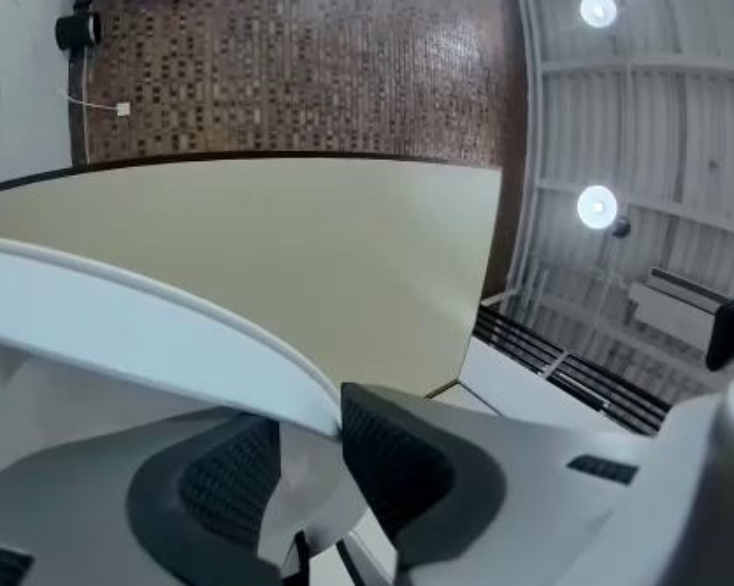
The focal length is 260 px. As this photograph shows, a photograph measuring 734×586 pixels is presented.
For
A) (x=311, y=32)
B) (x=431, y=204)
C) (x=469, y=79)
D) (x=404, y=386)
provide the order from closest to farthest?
(x=431, y=204), (x=404, y=386), (x=311, y=32), (x=469, y=79)

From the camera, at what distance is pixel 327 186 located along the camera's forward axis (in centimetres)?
51.2

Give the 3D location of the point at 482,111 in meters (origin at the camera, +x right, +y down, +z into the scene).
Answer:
(1.499, -2.142, 2.776)

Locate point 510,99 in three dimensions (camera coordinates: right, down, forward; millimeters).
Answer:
(2118, -2577, 3017)

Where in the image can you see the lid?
(46, 309)

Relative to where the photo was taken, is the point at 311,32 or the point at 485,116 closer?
the point at 311,32

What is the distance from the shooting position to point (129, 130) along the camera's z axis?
3.574 feet

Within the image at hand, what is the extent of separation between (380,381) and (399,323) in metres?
0.21

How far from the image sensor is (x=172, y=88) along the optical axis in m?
1.14

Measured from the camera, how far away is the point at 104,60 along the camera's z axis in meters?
0.78

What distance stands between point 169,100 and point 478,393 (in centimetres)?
303.8

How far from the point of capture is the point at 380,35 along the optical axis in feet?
5.79

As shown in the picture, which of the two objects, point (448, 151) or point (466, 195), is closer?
point (466, 195)

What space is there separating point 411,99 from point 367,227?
2364 mm

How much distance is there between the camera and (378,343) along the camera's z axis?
0.79 meters

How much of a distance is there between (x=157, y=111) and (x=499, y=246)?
4394 millimetres

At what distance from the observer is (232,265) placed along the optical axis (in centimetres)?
46.6

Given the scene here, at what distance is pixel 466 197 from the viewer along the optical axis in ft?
2.51
